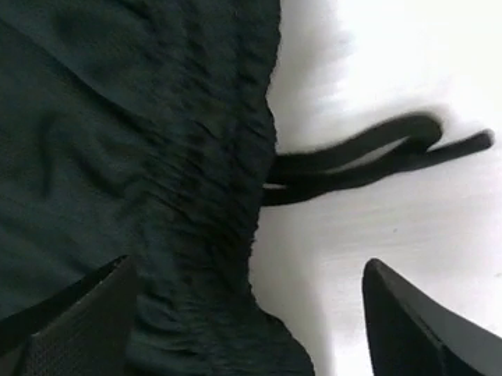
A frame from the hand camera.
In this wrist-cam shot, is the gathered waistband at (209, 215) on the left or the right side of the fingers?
Left
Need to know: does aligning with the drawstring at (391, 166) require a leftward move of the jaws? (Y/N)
N
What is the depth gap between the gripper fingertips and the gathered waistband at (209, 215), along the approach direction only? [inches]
1.6 in
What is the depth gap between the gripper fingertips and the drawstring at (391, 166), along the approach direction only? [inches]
1.9 in
